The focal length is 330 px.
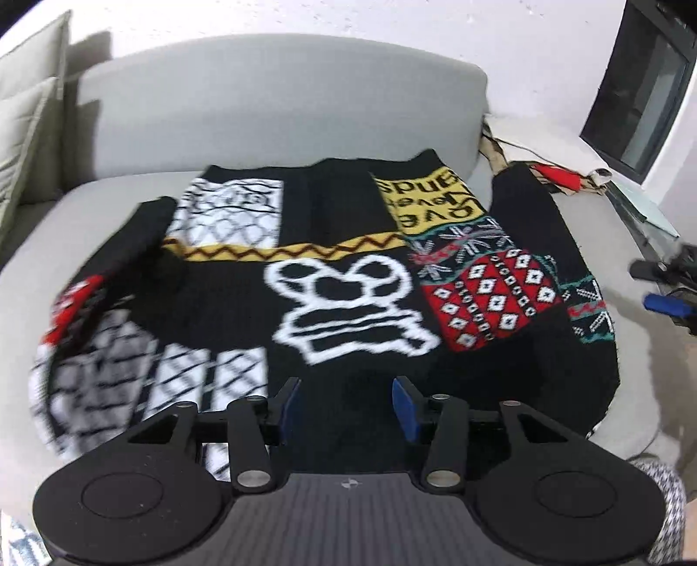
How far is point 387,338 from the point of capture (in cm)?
30.4

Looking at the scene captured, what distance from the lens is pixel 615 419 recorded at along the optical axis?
0.829 feet

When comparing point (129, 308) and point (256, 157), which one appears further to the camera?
point (256, 157)

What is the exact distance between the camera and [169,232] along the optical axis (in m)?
0.377

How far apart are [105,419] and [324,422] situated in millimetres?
177

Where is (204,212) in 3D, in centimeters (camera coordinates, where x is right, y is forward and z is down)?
(-21.4, 42.2, -13.5)

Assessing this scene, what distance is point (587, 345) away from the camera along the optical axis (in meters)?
0.291

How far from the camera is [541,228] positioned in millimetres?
406

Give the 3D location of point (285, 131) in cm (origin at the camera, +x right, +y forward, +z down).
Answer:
(-12.3, 52.6, -32.1)

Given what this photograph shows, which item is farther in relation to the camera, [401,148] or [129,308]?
[401,148]

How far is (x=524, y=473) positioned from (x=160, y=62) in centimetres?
77.3

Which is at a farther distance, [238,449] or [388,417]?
[388,417]

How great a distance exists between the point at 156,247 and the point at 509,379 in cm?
41.4

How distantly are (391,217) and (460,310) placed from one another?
6.76 inches

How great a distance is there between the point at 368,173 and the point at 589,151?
0.443 metres

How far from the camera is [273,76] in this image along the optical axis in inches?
18.62

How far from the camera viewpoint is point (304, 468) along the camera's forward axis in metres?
0.208

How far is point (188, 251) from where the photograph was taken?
0.378 m

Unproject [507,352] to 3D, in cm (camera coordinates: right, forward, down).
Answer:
(15.3, 29.4, 4.5)

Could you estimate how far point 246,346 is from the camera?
28.1 cm

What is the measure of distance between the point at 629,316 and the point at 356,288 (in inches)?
14.84

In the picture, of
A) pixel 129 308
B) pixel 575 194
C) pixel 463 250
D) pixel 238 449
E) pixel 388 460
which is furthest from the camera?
pixel 575 194

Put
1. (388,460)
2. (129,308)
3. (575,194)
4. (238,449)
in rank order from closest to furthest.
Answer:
(238,449) < (388,460) < (129,308) < (575,194)
